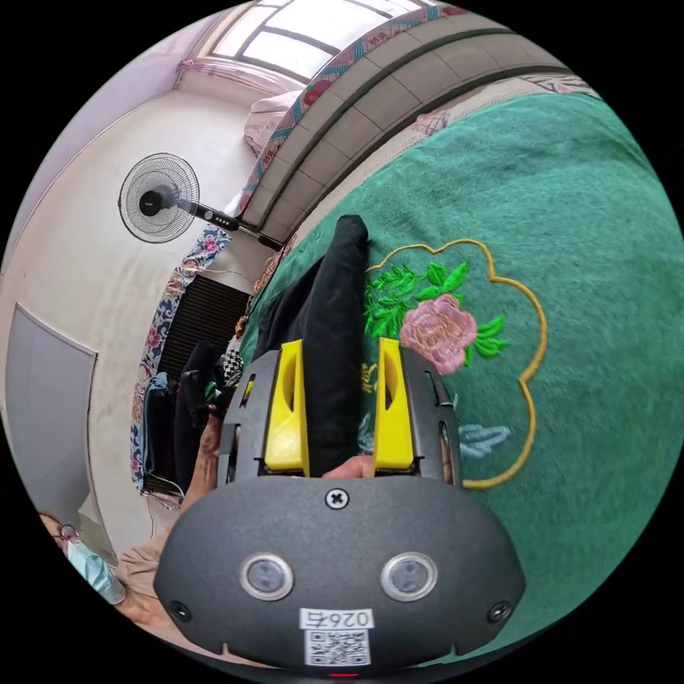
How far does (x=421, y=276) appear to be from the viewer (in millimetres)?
173

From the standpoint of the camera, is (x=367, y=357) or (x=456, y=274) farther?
(x=367, y=357)

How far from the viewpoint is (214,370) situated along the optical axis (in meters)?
0.649

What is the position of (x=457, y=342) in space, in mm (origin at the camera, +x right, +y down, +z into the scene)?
(83, -3, 133)

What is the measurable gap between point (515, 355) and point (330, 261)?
0.203m

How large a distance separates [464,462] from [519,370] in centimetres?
6.6

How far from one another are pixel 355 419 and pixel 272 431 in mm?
113

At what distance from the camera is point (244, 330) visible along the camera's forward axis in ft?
3.019

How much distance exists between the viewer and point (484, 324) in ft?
0.385

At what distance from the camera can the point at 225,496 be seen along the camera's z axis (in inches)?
1.65

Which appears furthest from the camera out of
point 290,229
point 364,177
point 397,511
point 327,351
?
point 290,229

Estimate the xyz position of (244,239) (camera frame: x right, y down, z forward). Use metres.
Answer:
(-0.765, -0.831, 1.313)

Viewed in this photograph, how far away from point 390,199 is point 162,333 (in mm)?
1302

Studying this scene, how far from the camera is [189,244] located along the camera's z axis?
1040 mm

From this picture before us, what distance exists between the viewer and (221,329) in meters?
1.110

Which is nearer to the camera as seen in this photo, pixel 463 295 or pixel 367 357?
pixel 463 295

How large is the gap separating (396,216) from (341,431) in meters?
0.250

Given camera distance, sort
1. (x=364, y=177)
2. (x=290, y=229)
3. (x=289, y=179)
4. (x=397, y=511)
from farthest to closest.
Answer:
(x=290, y=229), (x=289, y=179), (x=364, y=177), (x=397, y=511)

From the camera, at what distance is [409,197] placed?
20.3 centimetres

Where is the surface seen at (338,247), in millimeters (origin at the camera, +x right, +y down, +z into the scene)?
(-6, -120, 226)

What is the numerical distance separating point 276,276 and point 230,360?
368 millimetres

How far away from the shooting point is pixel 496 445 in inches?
3.55
